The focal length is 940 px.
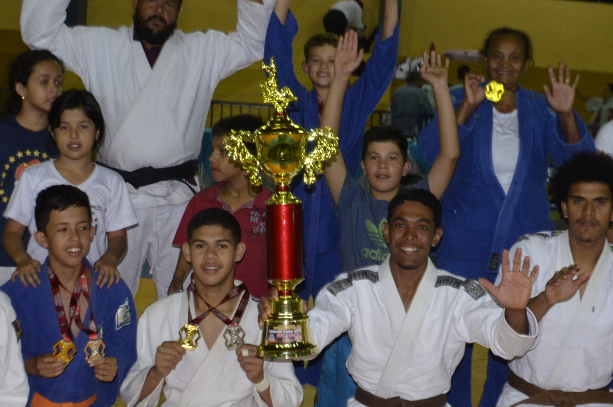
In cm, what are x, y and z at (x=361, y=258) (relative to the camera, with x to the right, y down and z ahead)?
(26, 26, 436)

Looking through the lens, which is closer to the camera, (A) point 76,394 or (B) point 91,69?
(A) point 76,394

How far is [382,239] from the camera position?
430 centimetres

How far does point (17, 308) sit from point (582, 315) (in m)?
2.24

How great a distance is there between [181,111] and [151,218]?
20.4 inches

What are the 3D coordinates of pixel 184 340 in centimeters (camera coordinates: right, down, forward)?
(-42, 49, 340)

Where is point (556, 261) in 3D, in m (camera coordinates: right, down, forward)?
(1.07, 0.25, 3.92)

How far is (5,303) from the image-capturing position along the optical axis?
350 centimetres

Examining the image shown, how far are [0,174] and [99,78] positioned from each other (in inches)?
24.7

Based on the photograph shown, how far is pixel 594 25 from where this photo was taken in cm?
1664

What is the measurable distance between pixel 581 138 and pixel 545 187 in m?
0.32

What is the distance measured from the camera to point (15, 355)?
3.45 meters

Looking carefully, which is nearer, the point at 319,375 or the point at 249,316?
the point at 249,316

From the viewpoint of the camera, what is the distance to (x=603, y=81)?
16.5m

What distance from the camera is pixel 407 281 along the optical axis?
3.75m

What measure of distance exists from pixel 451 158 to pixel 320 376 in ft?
4.25

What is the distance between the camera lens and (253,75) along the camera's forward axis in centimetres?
1643

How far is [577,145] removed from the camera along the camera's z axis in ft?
14.6

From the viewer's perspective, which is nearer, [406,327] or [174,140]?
[406,327]

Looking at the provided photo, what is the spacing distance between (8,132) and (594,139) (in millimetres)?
2807

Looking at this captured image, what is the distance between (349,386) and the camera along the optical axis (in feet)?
14.3
